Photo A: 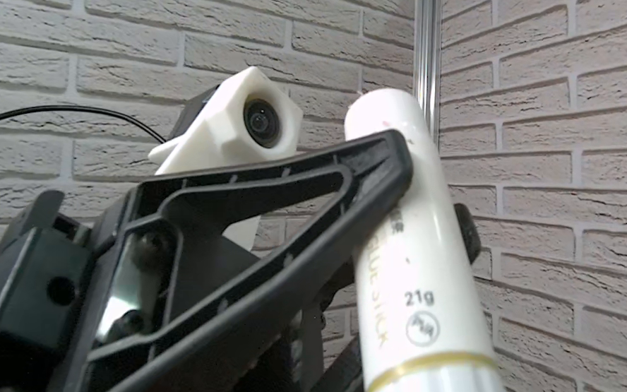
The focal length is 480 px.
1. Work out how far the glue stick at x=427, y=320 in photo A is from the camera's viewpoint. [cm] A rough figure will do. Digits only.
8
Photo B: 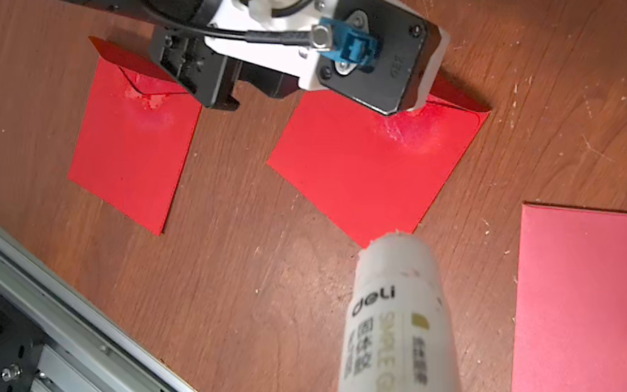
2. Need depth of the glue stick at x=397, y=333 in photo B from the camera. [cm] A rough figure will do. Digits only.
9
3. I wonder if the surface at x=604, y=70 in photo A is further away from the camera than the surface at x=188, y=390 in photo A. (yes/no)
yes
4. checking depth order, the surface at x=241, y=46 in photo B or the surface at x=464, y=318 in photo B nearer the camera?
surface at x=241, y=46 in photo B
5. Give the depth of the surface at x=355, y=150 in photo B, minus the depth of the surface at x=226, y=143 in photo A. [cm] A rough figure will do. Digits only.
12
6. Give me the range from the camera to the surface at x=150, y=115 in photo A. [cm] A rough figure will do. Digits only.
69
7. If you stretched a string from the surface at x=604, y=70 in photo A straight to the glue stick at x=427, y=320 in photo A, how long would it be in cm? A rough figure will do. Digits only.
62
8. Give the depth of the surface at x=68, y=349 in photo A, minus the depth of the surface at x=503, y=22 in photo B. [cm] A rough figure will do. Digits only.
-15
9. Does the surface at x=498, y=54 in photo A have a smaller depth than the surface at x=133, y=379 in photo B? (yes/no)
no
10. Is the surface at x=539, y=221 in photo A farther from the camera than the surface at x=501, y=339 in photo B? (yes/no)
yes
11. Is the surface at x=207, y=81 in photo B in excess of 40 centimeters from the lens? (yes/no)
no
